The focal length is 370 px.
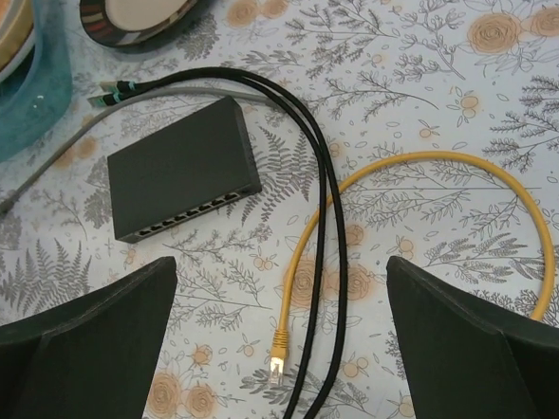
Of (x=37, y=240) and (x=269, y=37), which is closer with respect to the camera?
(x=269, y=37)

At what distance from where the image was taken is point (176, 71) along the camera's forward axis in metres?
0.443

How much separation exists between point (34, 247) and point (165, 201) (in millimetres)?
218

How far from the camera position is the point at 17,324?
8.2 cm

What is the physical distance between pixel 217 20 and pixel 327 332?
1.206ft

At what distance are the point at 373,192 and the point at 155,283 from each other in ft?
0.752

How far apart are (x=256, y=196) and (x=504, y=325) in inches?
11.40

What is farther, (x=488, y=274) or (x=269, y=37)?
(x=269, y=37)

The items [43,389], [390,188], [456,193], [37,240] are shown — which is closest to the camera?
[43,389]

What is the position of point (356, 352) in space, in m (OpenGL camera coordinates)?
(0.060, -0.112, -0.288)

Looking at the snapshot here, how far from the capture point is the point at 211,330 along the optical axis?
0.339 m

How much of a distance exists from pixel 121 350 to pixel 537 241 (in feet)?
0.917

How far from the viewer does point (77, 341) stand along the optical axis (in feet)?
0.260

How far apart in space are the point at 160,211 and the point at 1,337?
0.303 metres

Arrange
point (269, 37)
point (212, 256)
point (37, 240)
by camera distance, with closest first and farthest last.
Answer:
point (212, 256)
point (269, 37)
point (37, 240)

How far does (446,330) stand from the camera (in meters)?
0.093

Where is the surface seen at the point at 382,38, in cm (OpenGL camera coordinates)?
(9.7, 16.1, -35.1)

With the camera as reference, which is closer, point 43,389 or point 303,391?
point 43,389

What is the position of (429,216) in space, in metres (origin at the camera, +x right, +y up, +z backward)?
(0.119, -0.006, -0.294)

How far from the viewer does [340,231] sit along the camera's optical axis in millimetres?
306

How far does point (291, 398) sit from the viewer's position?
0.953ft

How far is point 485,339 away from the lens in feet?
0.246

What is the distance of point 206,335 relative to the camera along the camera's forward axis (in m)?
0.340
